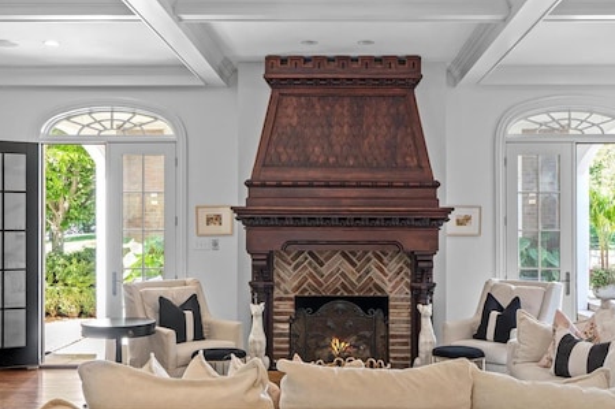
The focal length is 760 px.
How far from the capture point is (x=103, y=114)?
7696 millimetres

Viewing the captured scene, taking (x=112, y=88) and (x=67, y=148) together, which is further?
(x=67, y=148)

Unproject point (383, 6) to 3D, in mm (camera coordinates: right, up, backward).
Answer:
(495, 1288, -4958)

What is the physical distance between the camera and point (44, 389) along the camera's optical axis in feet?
21.1

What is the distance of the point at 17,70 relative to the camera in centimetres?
731

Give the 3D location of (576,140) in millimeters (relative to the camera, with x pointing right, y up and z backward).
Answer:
(2608, 624, -7292)

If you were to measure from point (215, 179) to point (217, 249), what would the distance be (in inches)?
26.4

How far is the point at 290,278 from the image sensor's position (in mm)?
6797

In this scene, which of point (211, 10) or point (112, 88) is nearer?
point (211, 10)

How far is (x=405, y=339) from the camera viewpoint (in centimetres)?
668

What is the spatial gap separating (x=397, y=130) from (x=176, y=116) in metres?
2.20

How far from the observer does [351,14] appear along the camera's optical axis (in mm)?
4974

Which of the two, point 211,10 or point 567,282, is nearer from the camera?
point 211,10

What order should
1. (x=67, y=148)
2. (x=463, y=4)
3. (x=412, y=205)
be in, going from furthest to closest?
1. (x=67, y=148)
2. (x=412, y=205)
3. (x=463, y=4)

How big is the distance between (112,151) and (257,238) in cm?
196

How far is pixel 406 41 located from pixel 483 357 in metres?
2.58

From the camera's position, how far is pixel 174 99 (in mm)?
7430

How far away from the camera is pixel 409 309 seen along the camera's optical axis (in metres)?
6.69

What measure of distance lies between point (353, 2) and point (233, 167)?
9.09 feet

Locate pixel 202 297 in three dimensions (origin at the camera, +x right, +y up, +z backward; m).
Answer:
(-0.90, -0.80, -6.58)

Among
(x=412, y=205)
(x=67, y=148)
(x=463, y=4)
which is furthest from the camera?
(x=67, y=148)

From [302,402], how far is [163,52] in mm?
4669

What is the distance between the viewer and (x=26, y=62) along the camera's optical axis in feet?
23.2
